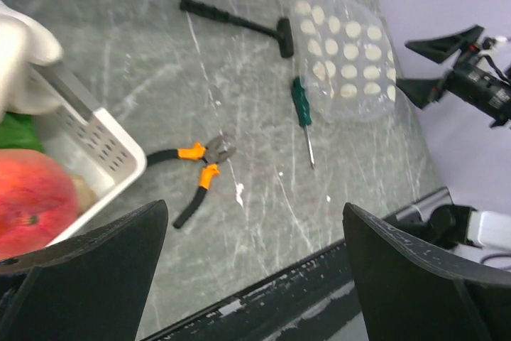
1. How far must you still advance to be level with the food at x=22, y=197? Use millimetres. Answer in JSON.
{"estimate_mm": 31}
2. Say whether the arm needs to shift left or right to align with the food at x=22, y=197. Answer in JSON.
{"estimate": "left"}
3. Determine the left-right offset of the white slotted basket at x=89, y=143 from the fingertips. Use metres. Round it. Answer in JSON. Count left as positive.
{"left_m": 0.17}
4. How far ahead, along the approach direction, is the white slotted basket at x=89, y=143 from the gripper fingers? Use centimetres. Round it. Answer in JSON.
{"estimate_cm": 13}
